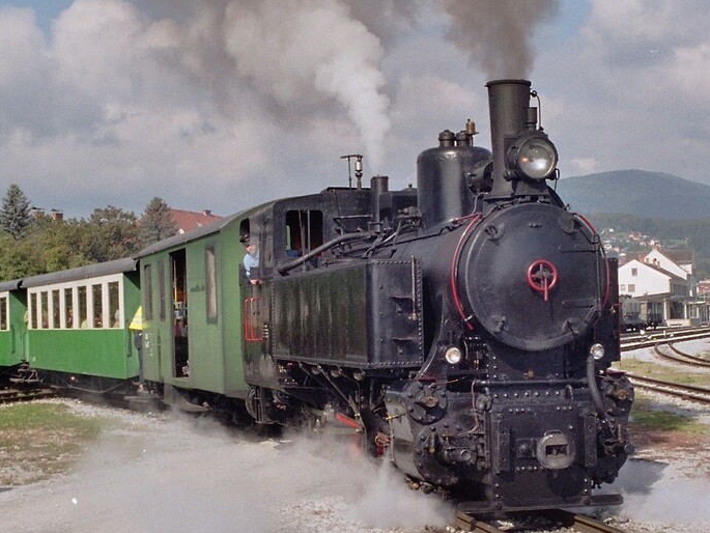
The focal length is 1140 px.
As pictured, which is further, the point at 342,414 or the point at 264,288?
the point at 264,288

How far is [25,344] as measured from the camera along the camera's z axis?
29.1 metres

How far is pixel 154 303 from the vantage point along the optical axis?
1928 cm

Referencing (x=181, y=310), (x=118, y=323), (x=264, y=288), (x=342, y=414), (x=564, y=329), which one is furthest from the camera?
(x=118, y=323)

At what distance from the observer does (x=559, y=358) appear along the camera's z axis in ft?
29.4

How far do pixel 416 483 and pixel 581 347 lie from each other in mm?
1759

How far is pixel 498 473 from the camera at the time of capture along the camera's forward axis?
8283 millimetres

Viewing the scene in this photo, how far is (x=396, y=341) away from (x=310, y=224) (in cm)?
362

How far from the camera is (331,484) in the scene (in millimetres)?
11362

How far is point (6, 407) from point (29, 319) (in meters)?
5.03

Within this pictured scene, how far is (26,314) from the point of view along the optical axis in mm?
29145

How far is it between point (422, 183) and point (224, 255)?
17.6 feet

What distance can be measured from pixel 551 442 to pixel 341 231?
178 inches

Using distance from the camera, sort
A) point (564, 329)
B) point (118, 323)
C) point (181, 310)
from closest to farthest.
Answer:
1. point (564, 329)
2. point (181, 310)
3. point (118, 323)

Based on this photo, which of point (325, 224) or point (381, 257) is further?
point (325, 224)

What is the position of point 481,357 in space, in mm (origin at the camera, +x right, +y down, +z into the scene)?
(991, 711, 8855)

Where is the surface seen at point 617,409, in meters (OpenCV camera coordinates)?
(2.02, 1.10, 8.66)

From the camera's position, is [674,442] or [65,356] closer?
[674,442]

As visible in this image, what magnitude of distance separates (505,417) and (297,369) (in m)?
4.14

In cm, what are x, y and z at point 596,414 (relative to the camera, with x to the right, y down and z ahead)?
(183, 112, 853)

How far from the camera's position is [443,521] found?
29.9ft

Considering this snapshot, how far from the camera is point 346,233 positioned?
12.0 metres

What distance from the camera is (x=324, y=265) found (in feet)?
37.7
